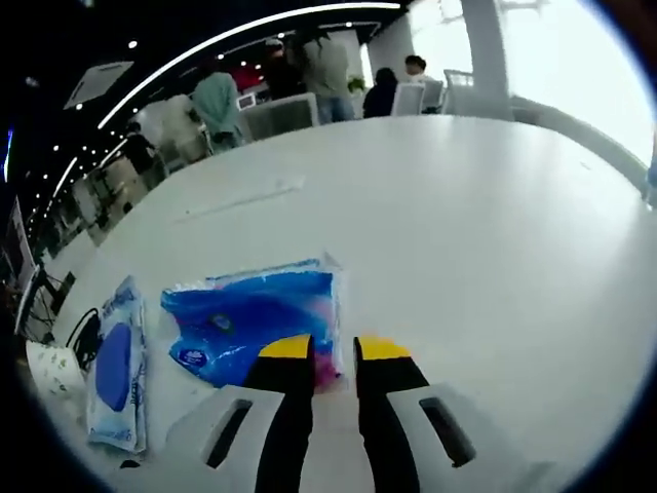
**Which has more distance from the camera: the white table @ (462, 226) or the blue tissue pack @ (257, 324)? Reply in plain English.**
For the blue tissue pack @ (257, 324) versus the white table @ (462, 226), the deeper object is the white table.

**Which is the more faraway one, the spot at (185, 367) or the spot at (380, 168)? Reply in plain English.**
Ranking the spot at (185, 367) and the spot at (380, 168) by depth, the farther comes out as the spot at (380, 168).

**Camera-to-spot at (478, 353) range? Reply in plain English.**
The z-distance from the camera to the spot at (478, 353) is 105 mm.

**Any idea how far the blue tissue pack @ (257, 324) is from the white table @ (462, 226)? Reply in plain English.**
The real-world distance between the blue tissue pack @ (257, 324) and the white table @ (462, 226) is approximately 212 mm.

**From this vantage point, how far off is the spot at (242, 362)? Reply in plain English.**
The range from the camera to the spot at (242, 362) is 118 mm.

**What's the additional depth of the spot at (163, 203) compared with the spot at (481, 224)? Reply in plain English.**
From the viewpoint, the spot at (163, 203) is farther than the spot at (481, 224) by approximately 283 mm.

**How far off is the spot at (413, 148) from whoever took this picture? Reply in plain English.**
Along the camera's viewing axis, the spot at (413, 148) is 411 mm out.

